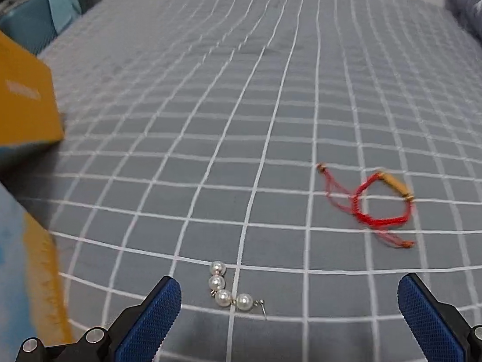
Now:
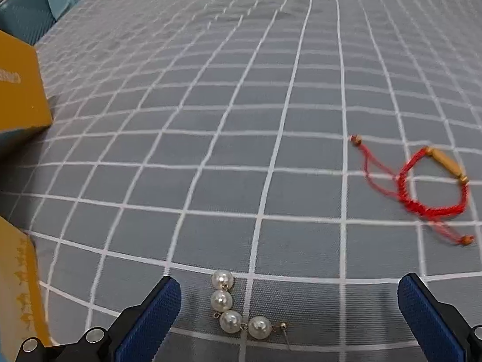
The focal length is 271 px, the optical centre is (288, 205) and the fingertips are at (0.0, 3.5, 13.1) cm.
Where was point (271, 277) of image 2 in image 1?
[253, 267]
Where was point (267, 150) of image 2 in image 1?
[252, 174]
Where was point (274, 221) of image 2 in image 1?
[256, 228]
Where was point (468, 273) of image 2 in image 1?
[408, 269]
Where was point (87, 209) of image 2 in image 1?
[105, 215]
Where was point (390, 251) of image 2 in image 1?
[344, 251]
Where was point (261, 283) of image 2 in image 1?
[245, 272]
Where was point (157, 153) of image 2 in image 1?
[164, 173]
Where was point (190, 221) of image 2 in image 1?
[192, 226]
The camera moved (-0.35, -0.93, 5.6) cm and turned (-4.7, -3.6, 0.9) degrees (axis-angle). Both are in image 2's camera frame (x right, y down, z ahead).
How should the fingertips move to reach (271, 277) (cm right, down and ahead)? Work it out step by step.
Match in image 1: (253, 267)
Lens distortion: small
Corrected for the turn = (253, 267) rotated by (4.7, 3.6, -0.9) degrees = (271, 244)
Parallax in y = 244 − 277 = -33 px
Pixels from centre = 244 − 205 = 39 px
Depth = (focal length × move down − pixels from centre × move ahead) / parallax = (271 × (-0.93) − 39 × 5.6) / (-33) = (-252.03 − 218.4) / (-33) = -470.43 / (-33) = 14.3 cm
Right of the camera = (x − centre x) × depth / focal length = (271 − 288) × 14.3 / 271 = -0.9 cm
Down from the camera = (y − centre y) × depth / focal length = (277 − 205) × 14.3 / 271 = 3.8 cm
Offset = (right, down, depth) − fingertips = (-0.9, 3.8, 14.3) − (0.0, 3.5, 13.1) = (-0.9, 0.3, 1.2) cm
Between the fingers? maybe
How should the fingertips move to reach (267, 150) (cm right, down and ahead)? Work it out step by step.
Match in image 1: (252, 174)
Lens distortion: small
Corrected for the turn = (252, 174) rotated by (4.7, 3.6, -0.9) degrees = (268, 152)
Parallax in y = 152 − 150 = 2 px, too small to triangulate
Estimated depth ≈ 19.3 cm
Right of the camera = (x − centre x) × depth / focal length = (267 − 288) × 19.3 / 271 = -1.5 cm
Down from the camera = (y − centre y) × depth / focal length = (150 − 205) × 19.3 / 271 = -3.9 cm
Offset = (right, down, depth) − fingertips = (-1.5, -3.9, 19.3) − (0.0, 3.5, 13.1) = (-1.5, -7.4, 6.2) cm
Between the fingers? no
